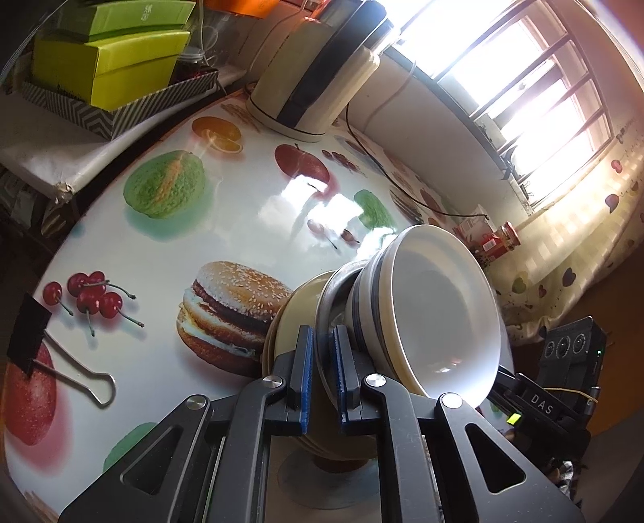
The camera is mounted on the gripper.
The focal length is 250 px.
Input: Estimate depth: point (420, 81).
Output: Along the camera's viewing axis, point (420, 81) is 406 millimetres out.
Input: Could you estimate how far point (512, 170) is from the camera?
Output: The camera sees point (512, 170) at a depth of 543 millimetres.
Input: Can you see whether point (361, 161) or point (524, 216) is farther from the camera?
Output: Given point (361, 161) and point (524, 216), the farther one from the lens is point (524, 216).
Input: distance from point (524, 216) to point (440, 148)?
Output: The straight-line distance between point (524, 216) and point (440, 148) is 431 millimetres.
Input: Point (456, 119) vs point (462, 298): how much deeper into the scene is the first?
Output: From the camera, point (456, 119) is more distant than point (462, 298) by 307 millimetres.
